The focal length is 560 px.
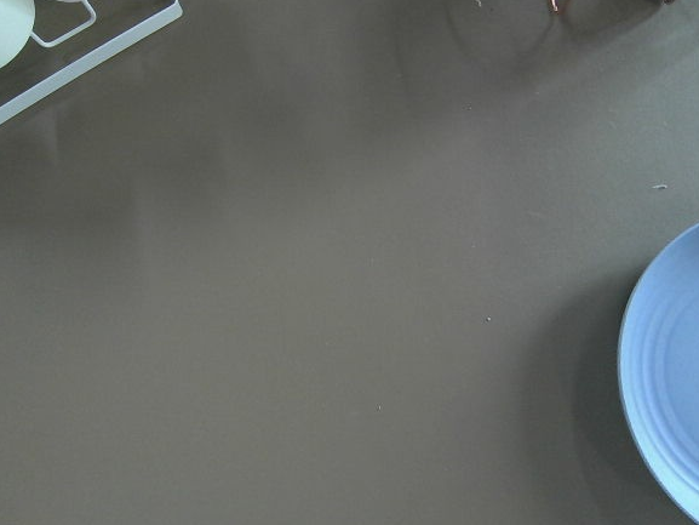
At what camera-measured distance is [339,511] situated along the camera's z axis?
0.359m

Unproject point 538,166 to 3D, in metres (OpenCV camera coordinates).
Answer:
(0.136, -0.069, 0.409)

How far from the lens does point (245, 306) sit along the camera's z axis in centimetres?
38.3

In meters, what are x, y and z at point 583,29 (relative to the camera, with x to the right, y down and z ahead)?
(0.178, -0.177, 0.431)

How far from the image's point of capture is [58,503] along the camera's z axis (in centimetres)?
35.5

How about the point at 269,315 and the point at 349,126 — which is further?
the point at 349,126

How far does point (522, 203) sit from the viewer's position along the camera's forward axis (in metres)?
0.403

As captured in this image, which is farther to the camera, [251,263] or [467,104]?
[467,104]

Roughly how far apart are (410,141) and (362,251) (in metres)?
0.089

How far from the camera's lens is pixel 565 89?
0.421 m

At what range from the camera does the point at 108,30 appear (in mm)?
417

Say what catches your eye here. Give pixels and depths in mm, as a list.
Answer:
- light-blue plate [685,376]: 380 mm

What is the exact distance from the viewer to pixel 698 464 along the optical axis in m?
0.368

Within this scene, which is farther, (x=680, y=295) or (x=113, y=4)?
(x=113, y=4)

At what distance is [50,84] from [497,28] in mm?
331

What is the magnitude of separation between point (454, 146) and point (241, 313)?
0.633 feet

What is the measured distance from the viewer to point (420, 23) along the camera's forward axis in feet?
1.405

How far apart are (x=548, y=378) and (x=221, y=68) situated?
1.050 feet
